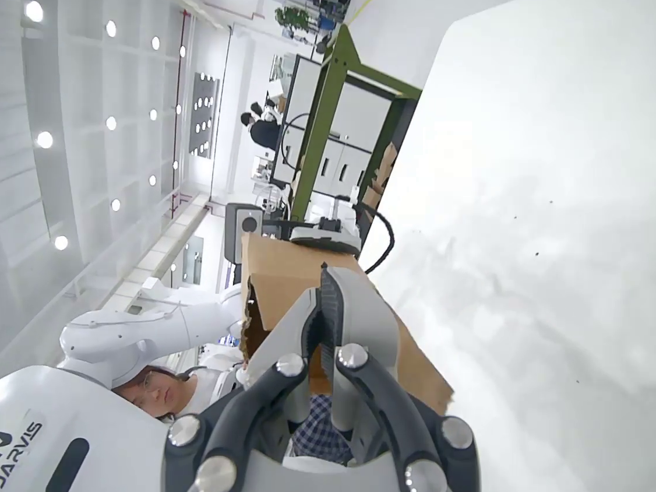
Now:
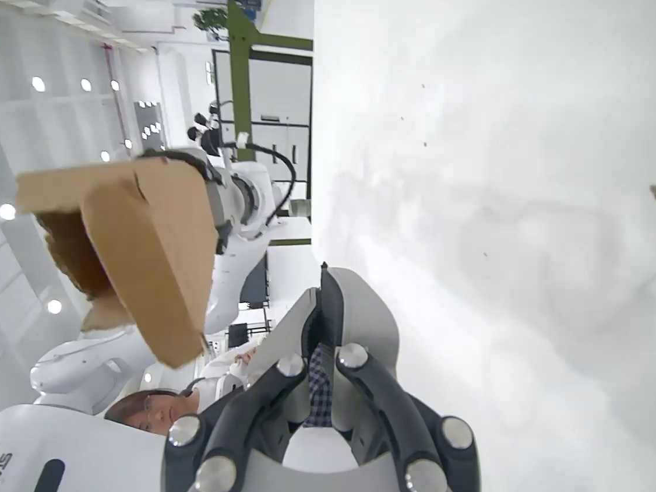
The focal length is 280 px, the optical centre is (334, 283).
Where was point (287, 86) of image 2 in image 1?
[364, 113]
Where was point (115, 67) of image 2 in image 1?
[187, 34]
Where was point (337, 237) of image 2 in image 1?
[392, 286]
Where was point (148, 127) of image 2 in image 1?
[202, 99]
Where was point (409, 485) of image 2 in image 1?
on the gripper
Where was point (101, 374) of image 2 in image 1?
[130, 351]
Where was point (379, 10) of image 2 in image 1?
[514, 111]
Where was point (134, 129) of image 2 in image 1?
[188, 97]
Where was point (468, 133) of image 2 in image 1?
[585, 268]
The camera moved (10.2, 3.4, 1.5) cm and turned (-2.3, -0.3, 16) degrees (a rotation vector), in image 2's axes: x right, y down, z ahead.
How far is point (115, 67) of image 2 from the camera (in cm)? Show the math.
In image 1: (187, 34)
Lens distortion: too large to triangulate
Depth by eye ≈ 493.4 cm
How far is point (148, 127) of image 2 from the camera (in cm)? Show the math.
In image 1: (202, 99)
Lens distortion: too large to triangulate
Depth by eye ≈ 565.0 cm
